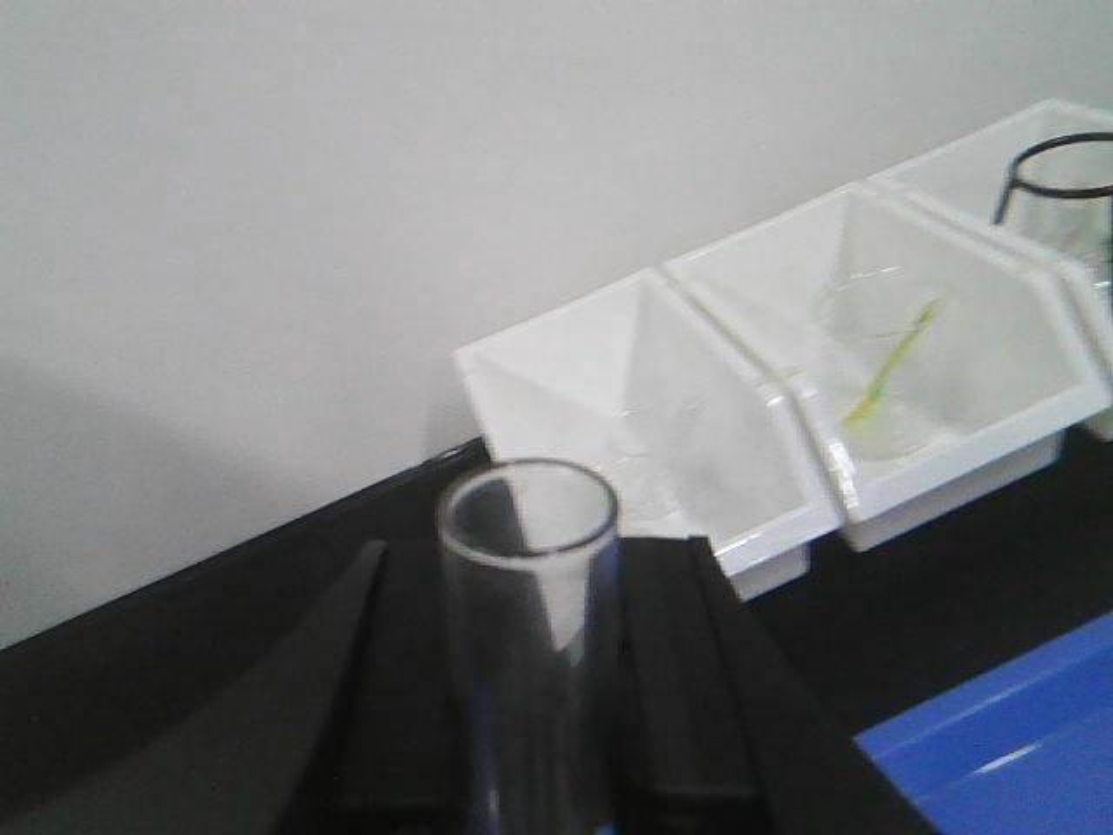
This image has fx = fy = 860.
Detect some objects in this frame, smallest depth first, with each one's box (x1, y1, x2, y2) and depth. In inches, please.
1. blue plastic tray: [857, 614, 1113, 835], 15.3 in
2. white plastic bin: [664, 184, 1113, 550], 19.8 in
3. black wire ring: [993, 132, 1113, 224], 21.0 in
4. white plastic bin: [870, 99, 1113, 440], 24.9 in
5. white plastic bin: [454, 270, 840, 597], 25.2 in

